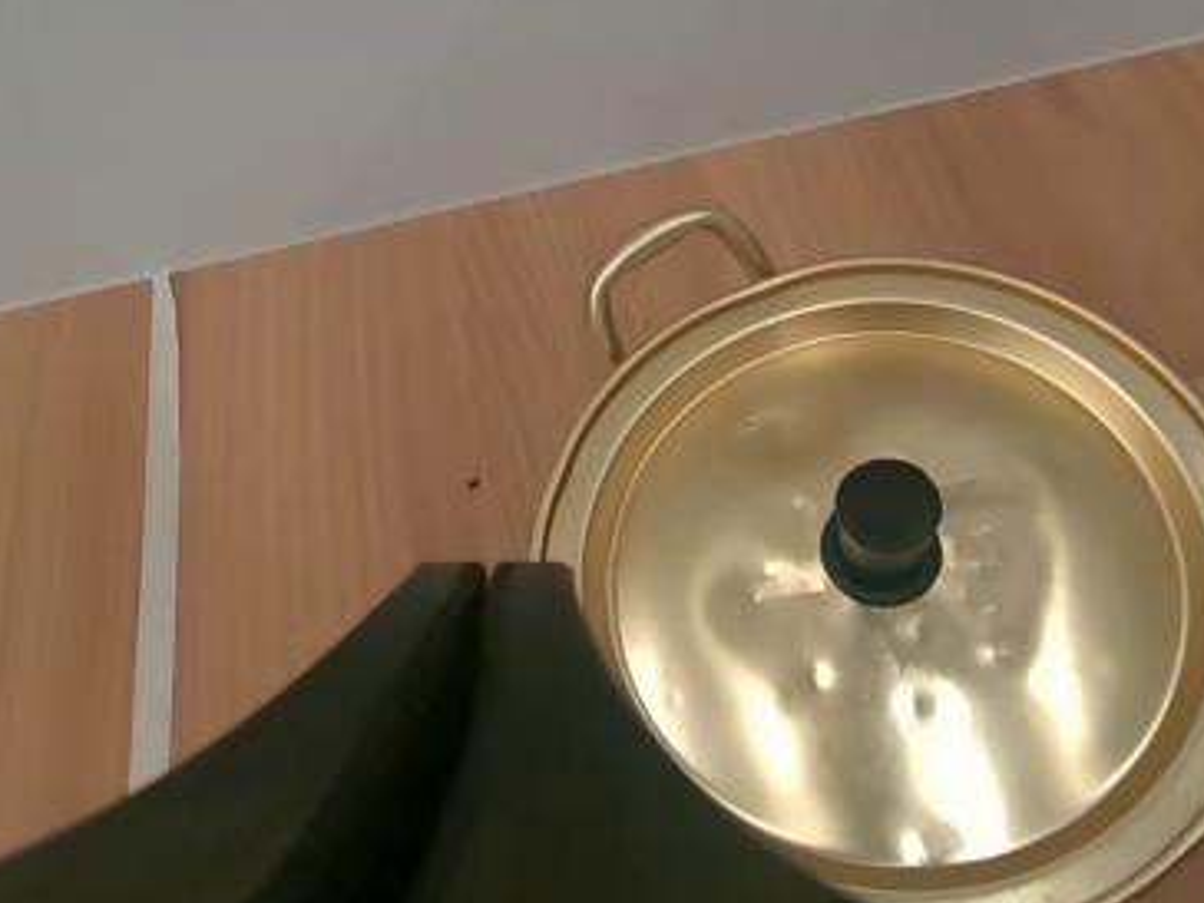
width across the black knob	1 inch
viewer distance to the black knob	11 inches
